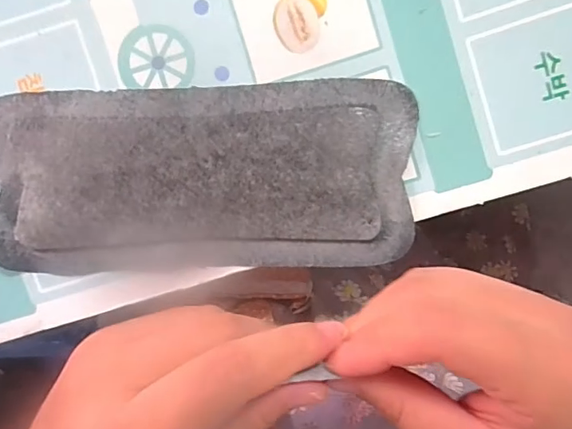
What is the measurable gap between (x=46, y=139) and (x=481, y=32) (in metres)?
0.234

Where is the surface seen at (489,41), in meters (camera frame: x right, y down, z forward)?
(0.105, -0.090, 0.253)

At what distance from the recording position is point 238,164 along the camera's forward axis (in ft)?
0.863

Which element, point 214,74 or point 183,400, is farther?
point 214,74

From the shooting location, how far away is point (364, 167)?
259 millimetres

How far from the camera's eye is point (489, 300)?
0.162m

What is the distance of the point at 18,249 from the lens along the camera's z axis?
27.4 centimetres

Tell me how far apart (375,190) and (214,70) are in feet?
0.351

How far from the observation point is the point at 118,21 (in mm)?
262

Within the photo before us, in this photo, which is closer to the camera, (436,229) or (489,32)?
(489,32)

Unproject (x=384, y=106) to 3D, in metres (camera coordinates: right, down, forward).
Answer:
(0.052, -0.057, 0.260)

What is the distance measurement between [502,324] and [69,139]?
0.741ft

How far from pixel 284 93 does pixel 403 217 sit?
9.1 centimetres

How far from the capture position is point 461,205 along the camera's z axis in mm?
259

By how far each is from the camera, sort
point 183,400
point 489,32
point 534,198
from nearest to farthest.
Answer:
point 183,400 → point 489,32 → point 534,198

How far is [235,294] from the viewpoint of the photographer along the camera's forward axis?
0.370m

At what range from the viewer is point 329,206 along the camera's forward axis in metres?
0.263

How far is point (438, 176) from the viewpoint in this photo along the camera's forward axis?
10.27 inches

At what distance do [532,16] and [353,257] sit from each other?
15.4 cm

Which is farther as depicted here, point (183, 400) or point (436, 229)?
point (436, 229)

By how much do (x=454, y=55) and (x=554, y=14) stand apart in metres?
0.052

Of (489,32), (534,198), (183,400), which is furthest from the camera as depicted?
(534,198)

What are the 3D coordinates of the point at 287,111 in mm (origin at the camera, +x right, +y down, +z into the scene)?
(1, -55, 261)
